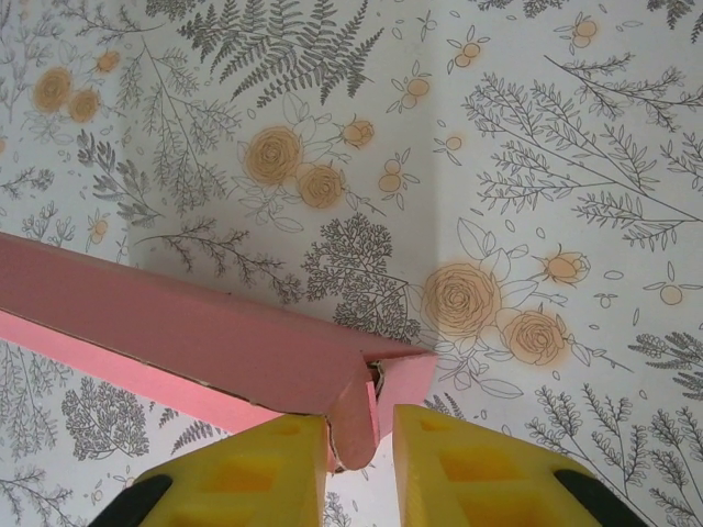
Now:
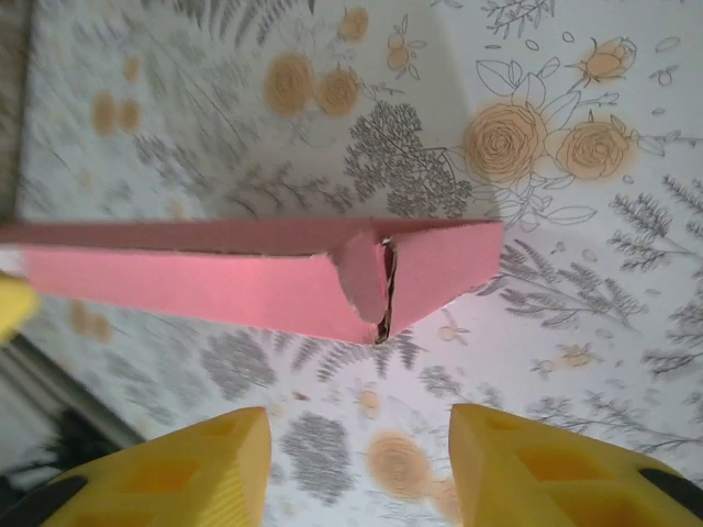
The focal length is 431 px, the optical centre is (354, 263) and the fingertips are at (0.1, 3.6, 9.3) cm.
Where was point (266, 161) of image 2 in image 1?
[223, 221]
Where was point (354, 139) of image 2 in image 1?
[322, 238]
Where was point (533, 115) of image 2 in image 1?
[493, 286]
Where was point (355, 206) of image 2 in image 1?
[301, 303]
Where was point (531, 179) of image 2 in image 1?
[475, 342]
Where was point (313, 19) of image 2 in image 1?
[321, 110]
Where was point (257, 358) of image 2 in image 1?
[134, 421]
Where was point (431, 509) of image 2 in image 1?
out of view
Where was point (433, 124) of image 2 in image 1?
[402, 256]
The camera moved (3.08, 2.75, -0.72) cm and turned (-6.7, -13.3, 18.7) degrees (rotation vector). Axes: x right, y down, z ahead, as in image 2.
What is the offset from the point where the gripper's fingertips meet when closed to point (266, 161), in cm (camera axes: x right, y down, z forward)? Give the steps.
Same point in image 1: (223, 221)
Lens distortion: small
Corrected for the turn = (223, 221) rotated by (6.7, 13.3, -18.7) degrees = (310, 200)
Shift in x = 310 - 266 = 44 px
Pixels from centre = 310 - 354 = -44 px
Depth = (focal length × move right - pixels from centre × move ahead) / shift = (431 × 3.08 - (-44) × (-0.72)) / 44 = (1327.48 - 31.68) / 44 = 1295.8 / 44 = 29.4 cm
Right of the camera = (x - centre x) × depth / focal length = (266 - 354) × 29.4 / 431 = -6.0 cm
Down from the camera = (y - centre y) × depth / focal length = (161 - 263) × 29.4 / 431 = -7.0 cm
From the fingertips = (right, down, depth) - fingertips = (-6.0, -7.0, 29.4) - (0.1, 3.6, 9.3) = (-6.1, -10.6, 20.1) cm
If I closed now, would that point be between the fingertips? no
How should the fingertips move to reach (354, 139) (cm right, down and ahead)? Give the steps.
Same point in image 1: (322, 238)
Lens distortion: small
Corrected for the turn = (322, 238) rotated by (6.7, 13.3, -18.7) degrees = (406, 183)
Shift in x = 406 - 354 = 52 px
Pixels from centre = 406 - 354 = 52 px
Depth = (focal length × move right - pixels from centre × move ahead) / shift = (431 × 3.08 - 52 × (-0.72)) / 52 = (1327.48 - (-37.44)) / 52 = 1364.92 / 52 = 26.2 cm
Right of the camera = (x - centre x) × depth / focal length = (354 - 354) × 26.2 / 431 = 0.0 cm
Down from the camera = (y - centre y) × depth / focal length = (139 - 263) × 26.2 / 431 = -7.5 cm
From the fingertips = (right, down, depth) - fingertips = (0.0, -7.5, 26.2) - (0.1, 3.6, 9.3) = (-0.1, -11.1, 16.9) cm
If I closed now, would that point be between the fingertips? no
